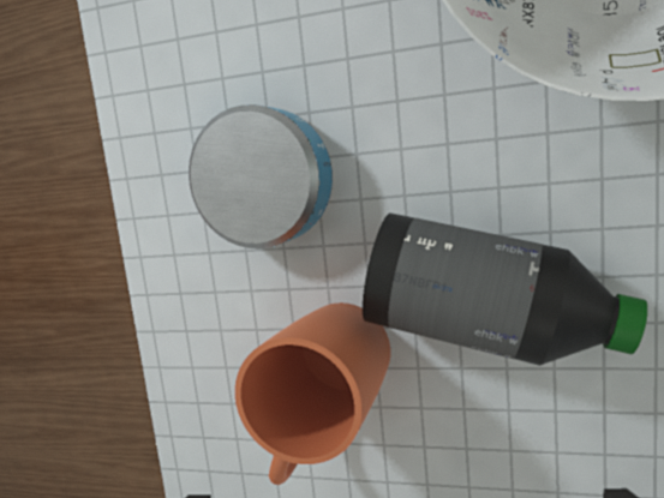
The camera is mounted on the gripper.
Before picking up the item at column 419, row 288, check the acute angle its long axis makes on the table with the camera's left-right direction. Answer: 10 degrees.
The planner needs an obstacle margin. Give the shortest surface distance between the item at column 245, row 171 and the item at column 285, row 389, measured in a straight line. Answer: 46 mm.
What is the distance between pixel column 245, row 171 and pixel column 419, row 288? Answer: 128 mm.
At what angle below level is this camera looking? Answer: 70 degrees.
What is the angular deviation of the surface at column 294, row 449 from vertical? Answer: 0 degrees.
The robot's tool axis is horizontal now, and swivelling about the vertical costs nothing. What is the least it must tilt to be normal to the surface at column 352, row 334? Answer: 2 degrees.
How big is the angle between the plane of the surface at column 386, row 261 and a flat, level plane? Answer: 21 degrees.
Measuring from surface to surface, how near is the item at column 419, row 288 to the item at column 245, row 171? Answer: 44 mm.
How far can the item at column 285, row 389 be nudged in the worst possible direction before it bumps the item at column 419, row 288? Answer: 6 mm.
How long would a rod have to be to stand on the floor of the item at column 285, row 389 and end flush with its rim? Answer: 86 mm.
